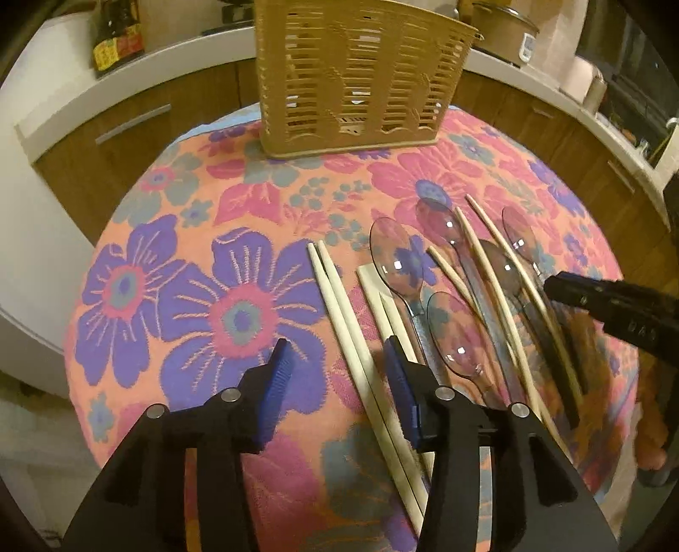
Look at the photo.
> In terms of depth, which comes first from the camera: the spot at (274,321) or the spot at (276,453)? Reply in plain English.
Looks like the spot at (276,453).
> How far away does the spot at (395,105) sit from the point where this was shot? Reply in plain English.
Maybe 18.8 cm.
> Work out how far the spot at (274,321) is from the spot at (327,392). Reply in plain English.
Roughly 4.6 cm.
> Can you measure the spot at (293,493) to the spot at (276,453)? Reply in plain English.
About 2.3 cm apart.
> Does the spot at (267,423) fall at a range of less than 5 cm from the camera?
No
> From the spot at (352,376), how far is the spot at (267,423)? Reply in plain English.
Roughly 5.9 cm in a straight line.
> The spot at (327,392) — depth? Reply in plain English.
The depth is 12.0 cm.
